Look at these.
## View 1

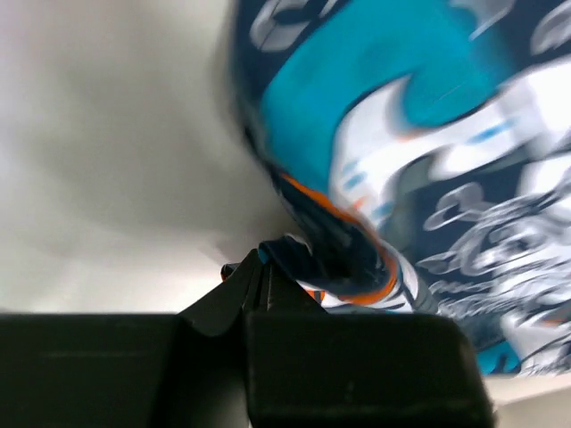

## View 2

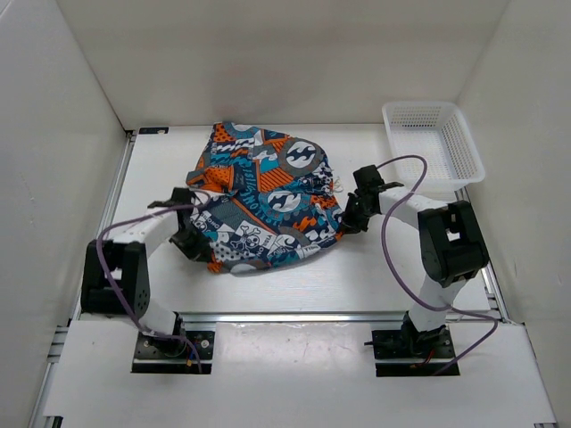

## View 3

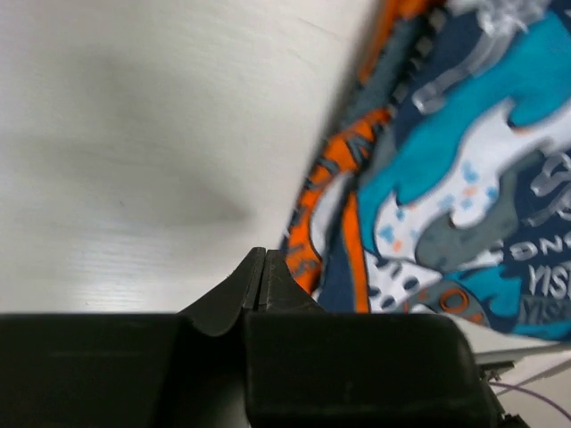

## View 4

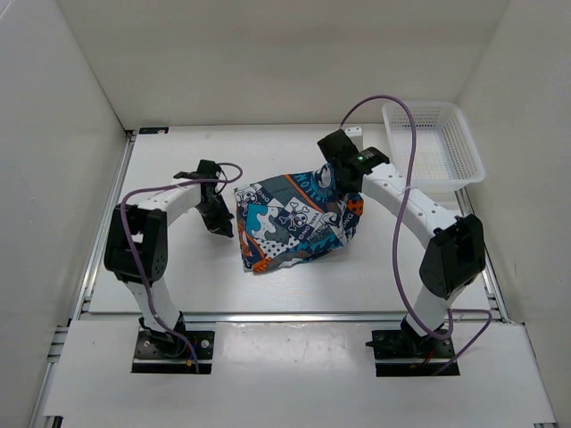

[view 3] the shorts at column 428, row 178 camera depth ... 6 inches
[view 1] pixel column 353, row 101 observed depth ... 4 inches
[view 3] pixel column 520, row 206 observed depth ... 7 inches
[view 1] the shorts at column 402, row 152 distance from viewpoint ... 5 inches
